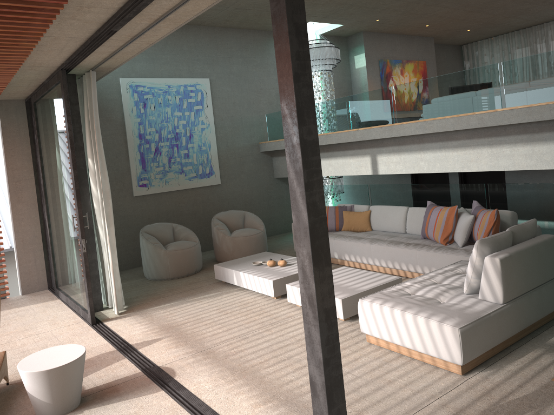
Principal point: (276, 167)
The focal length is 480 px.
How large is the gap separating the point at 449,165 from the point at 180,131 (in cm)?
475

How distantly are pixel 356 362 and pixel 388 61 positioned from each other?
8.94 metres

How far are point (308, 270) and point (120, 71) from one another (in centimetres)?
691

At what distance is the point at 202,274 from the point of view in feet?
23.8

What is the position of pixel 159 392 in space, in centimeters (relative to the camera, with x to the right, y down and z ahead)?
(-91, 175, 370)

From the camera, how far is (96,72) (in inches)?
233

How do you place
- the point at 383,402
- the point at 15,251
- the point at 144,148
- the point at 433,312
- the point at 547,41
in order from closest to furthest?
the point at 383,402
the point at 433,312
the point at 15,251
the point at 144,148
the point at 547,41

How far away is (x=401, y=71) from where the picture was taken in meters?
11.7

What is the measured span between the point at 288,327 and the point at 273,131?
5559mm

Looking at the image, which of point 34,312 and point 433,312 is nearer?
point 433,312

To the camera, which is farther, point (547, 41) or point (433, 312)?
point (547, 41)

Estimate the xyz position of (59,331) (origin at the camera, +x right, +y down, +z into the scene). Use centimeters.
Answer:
(-246, 185, 540)

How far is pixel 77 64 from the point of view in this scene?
5184 mm

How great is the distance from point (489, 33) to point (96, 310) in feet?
39.0

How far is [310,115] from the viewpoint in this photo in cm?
233

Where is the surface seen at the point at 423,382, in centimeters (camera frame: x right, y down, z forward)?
(104, 153, 340)

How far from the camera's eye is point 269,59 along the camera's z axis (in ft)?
33.1

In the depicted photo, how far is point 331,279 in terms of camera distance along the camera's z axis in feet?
7.79

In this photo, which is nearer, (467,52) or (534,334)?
(534,334)

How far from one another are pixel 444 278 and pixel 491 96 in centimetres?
267

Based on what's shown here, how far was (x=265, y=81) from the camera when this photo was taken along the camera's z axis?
10018mm

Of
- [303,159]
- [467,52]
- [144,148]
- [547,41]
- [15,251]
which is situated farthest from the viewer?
[467,52]

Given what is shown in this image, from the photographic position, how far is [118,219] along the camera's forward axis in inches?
320
